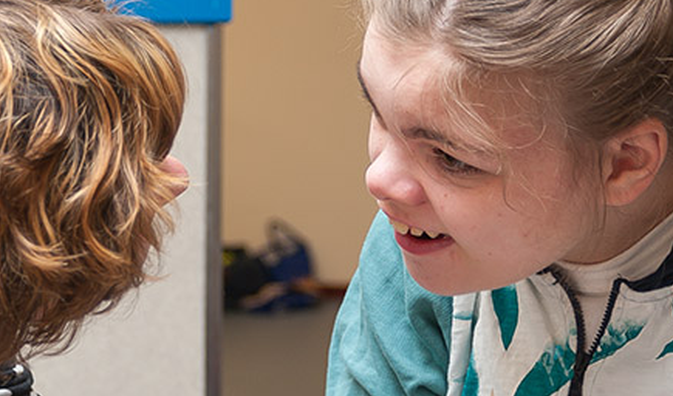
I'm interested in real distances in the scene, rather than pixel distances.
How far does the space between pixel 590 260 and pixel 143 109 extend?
324mm

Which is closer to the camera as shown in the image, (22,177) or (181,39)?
(22,177)

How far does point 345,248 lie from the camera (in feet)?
22.4

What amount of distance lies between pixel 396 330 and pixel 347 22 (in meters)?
0.22

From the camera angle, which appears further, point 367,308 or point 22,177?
point 367,308

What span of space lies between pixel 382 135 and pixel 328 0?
571cm

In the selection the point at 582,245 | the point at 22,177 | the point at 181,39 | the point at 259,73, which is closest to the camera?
the point at 22,177

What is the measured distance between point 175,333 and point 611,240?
1457 mm

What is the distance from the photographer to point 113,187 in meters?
0.91

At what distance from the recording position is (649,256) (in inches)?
42.7

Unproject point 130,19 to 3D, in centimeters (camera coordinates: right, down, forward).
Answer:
(-12, -10, 98)

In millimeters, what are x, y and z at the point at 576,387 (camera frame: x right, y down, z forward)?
(157, 125, 1122)

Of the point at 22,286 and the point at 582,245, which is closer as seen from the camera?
the point at 22,286

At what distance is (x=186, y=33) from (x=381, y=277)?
51.0 inches

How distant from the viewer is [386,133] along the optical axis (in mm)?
1016

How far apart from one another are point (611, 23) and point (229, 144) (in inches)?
233

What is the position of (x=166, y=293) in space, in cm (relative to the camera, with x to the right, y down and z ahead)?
(-25, 14, 245)

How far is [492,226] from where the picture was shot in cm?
100

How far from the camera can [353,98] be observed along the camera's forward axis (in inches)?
262

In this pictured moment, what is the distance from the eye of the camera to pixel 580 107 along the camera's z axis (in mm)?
987

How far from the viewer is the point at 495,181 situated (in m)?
0.99

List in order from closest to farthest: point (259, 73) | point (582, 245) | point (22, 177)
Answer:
point (22, 177)
point (582, 245)
point (259, 73)

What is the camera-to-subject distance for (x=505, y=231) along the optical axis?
1.00m
